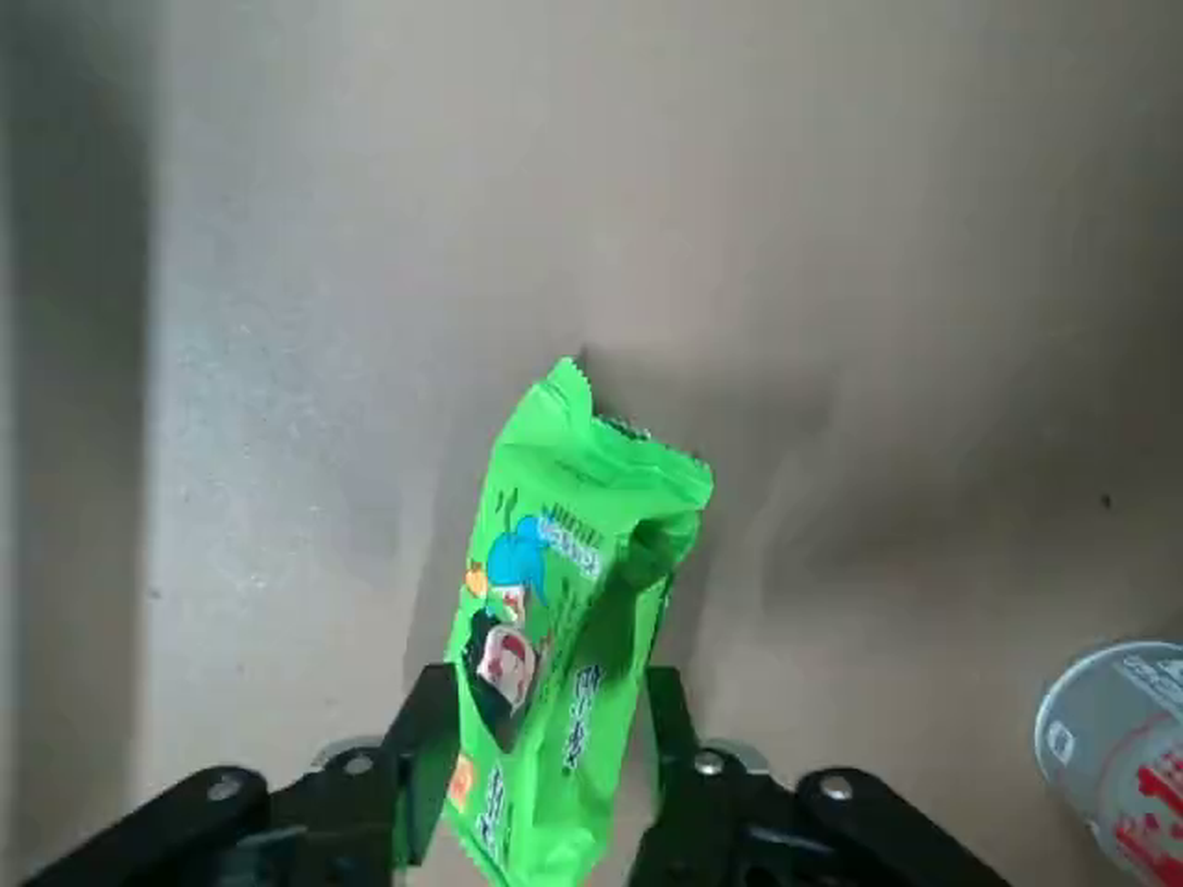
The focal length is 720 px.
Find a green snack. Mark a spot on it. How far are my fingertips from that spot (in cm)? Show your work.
Where the fingertips would meet: at (555, 697), depth ≈ 15.6 cm
Green snack: at (585, 527), depth ≈ 14.1 cm
Ahead = object depth − fingertip depth = 14.1 − 15.6 = -1.5 cm
Right of the fingertips ≈ 0.7 cm
Down from the fingertips ≈ -3.9 cm
Total distance = √(ahead² + right² + down²) = √((-1.5)² + 0.7² + (-3.9)²) = 4.2 cm
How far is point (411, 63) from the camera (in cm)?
17.0
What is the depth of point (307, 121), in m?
0.175
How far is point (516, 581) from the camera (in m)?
0.158
